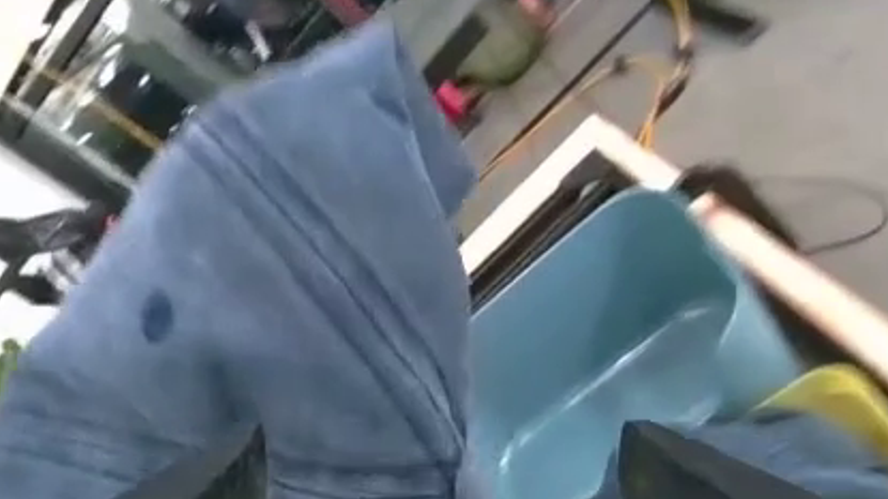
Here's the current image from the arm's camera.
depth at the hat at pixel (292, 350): 118 mm.
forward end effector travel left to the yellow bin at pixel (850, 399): 229 mm.
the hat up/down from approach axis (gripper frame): 11 mm up.
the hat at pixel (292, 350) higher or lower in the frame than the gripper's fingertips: Higher.
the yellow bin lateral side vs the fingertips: Right.
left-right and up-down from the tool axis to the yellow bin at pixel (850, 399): 231 mm to the right / 106 mm down.
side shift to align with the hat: 27 mm to the left.
